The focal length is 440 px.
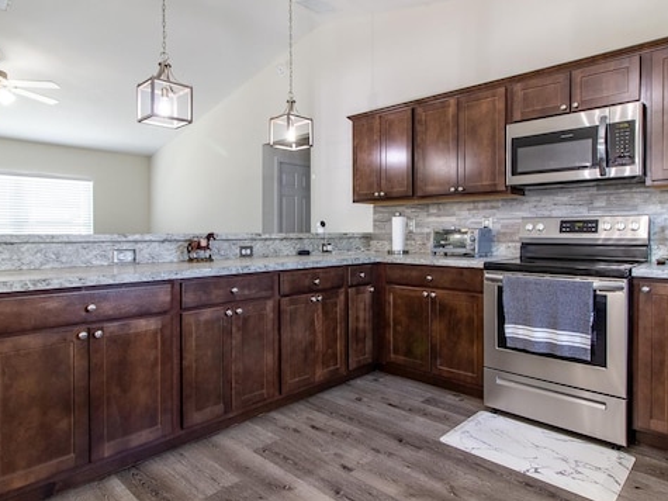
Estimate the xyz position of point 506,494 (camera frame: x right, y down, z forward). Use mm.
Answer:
(760, 1072, 1879)

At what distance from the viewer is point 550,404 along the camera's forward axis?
8.25ft

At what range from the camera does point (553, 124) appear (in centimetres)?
285

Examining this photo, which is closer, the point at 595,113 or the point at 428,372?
the point at 595,113

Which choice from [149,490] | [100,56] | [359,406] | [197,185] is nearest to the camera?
[149,490]

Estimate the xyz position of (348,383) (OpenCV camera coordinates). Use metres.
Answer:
(0.11, 1.02, 3.34)

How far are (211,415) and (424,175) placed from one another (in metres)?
2.38

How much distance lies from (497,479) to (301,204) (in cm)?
425

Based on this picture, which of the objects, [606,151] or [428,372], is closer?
[606,151]

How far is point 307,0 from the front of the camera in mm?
4178

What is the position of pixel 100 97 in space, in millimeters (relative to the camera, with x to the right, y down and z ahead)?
(-2878, -1877, 5572)

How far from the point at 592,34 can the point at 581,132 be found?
2.96ft

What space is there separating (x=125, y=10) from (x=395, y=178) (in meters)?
2.88

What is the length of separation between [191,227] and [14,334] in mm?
5251

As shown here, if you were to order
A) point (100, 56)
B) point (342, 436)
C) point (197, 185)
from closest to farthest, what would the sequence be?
point (342, 436), point (100, 56), point (197, 185)

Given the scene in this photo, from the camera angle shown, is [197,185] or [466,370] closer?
[466,370]

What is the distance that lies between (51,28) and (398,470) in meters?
4.67

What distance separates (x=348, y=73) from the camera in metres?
4.65

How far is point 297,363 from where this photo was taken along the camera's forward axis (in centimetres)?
292

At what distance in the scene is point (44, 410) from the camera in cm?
185

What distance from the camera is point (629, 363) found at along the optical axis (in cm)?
228

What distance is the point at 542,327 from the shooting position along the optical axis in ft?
8.20

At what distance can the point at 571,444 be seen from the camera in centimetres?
234
